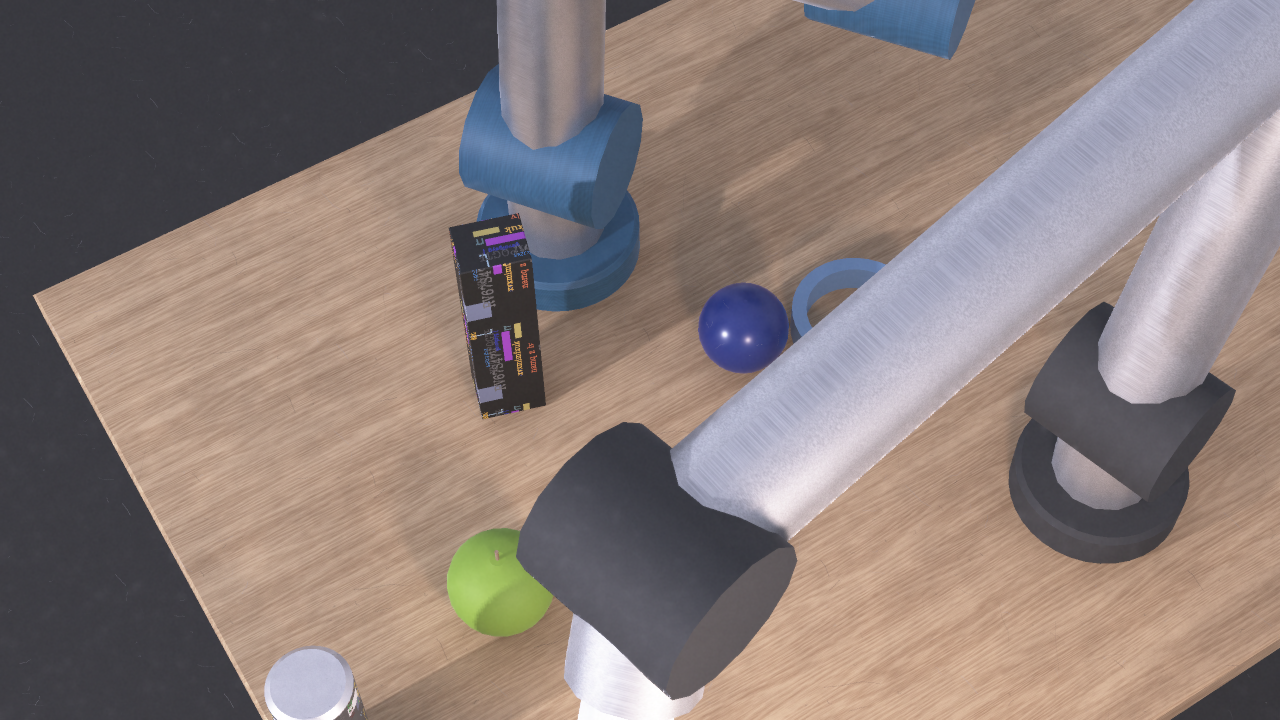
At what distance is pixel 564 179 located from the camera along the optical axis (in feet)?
4.21

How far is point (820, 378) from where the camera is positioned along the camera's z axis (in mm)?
870

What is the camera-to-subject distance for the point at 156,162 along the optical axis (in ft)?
8.69

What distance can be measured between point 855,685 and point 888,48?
1.905ft

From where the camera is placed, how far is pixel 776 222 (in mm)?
1444

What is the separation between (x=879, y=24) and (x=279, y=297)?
50.2 centimetres

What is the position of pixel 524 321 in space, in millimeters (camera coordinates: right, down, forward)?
(-79, -26, 1256)

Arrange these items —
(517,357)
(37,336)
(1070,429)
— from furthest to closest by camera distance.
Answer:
(37,336) > (517,357) > (1070,429)

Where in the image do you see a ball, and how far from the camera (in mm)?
(743,328), 1315 mm

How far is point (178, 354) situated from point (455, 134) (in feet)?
0.96

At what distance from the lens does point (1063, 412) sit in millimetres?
1191

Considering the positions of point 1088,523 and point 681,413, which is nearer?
point 1088,523

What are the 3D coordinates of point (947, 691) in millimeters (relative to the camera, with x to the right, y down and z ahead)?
(205, 221, 1224)

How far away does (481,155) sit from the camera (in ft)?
4.25

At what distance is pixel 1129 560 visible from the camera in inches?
50.06

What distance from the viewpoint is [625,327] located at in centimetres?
139.0

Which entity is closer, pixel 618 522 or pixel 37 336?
pixel 618 522

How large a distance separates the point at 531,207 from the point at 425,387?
0.16 meters
